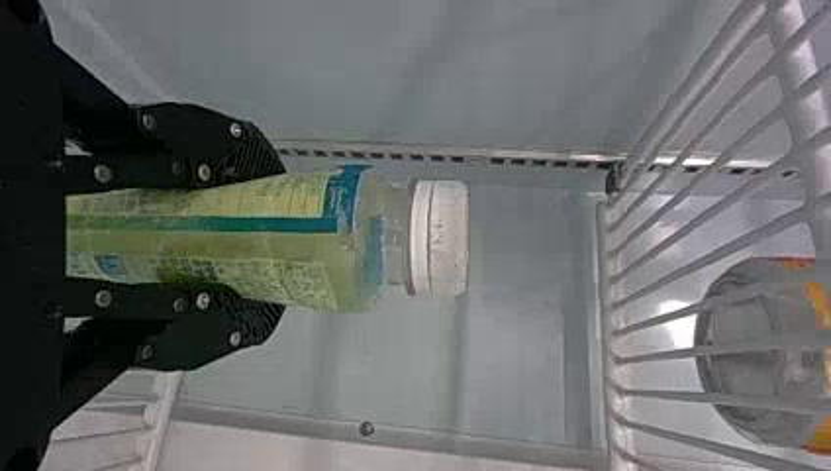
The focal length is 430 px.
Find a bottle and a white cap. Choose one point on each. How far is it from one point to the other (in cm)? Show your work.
Bottle: pixel (312, 238), depth: about 13.3 cm
White cap: pixel (439, 220), depth: about 13.8 cm
Difference across the image: about 4.0 cm
Depth difference = 13.8 - 13.3 = 0.5 cm
Total distance = sqrt(difference across the image^2 + depth difference^2) = sqrt(4.0^2 + 0.5^2) = 4.0 cm
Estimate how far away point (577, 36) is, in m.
0.190
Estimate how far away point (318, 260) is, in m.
0.134
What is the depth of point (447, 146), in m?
0.288
